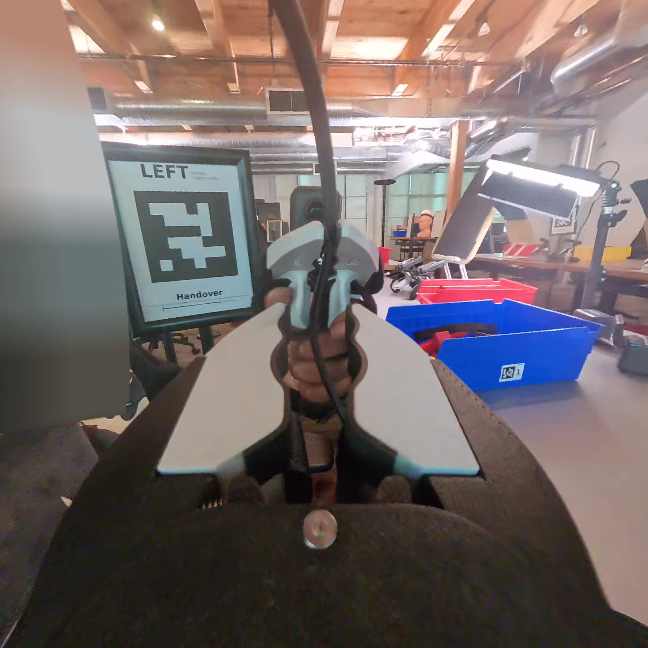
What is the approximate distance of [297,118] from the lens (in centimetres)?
417.6

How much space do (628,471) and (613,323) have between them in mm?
349

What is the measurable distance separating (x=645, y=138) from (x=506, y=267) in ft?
11.707

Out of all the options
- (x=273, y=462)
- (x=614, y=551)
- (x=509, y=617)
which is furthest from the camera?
(x=614, y=551)

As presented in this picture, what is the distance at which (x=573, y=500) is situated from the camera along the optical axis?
0.293 metres

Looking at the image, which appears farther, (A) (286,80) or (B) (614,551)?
(A) (286,80)

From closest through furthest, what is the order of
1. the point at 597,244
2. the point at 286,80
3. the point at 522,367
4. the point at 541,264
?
the point at 522,367
the point at 597,244
the point at 541,264
the point at 286,80

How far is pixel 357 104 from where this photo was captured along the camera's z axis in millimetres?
4238

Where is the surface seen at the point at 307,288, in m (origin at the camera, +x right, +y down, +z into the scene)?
(-0.010, -0.021, 0.180)

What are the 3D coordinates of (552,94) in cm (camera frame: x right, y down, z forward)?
(311.3, -313.1, 411.9)

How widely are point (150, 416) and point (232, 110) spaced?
16.811ft

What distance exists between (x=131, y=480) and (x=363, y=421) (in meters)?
0.052

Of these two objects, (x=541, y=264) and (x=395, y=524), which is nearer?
(x=395, y=524)

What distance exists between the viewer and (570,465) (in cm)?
33.6

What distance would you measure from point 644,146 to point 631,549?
614.7 cm

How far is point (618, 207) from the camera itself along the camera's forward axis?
13.499ft

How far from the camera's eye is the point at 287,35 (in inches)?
3.03

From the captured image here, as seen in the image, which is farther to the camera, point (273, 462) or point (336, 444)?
point (336, 444)

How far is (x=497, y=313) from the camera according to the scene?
0.676 m

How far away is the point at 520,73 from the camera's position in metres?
3.806

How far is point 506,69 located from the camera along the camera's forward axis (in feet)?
13.644

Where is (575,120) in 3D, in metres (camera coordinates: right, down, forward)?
(3.694, -2.987, 4.441)

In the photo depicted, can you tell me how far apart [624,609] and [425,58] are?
5.113 metres
